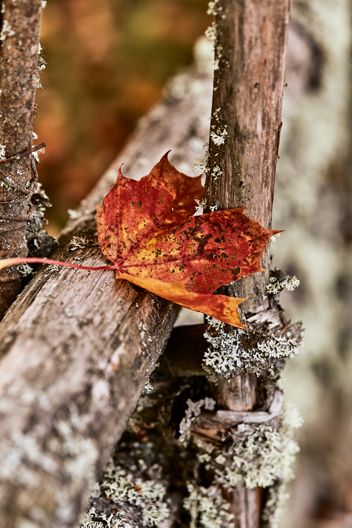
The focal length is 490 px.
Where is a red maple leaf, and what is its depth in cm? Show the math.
Pixel: (179, 240)
Opposite edges: (106, 197), (241, 277)
Apparent size = √((241 - 106)² + (277 - 197)²) = 157 px
Real size ≈ 9.5 cm
Distance from the camera = focal length × real size / apparent size = 490 × 9.5 / 157 = 29.6 cm
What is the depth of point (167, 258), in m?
0.300
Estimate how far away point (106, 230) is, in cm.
30.8
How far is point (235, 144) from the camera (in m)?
0.279
